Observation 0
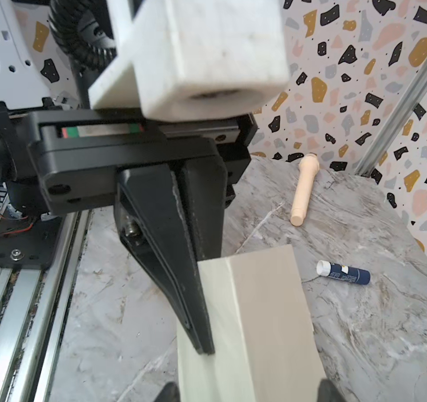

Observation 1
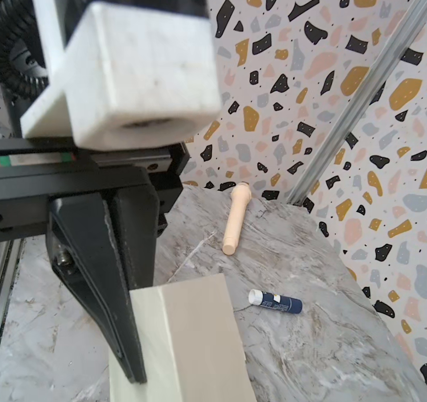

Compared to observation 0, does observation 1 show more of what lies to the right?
Yes

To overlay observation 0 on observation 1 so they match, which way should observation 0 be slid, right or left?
Left

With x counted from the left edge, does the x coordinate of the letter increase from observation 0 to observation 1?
No

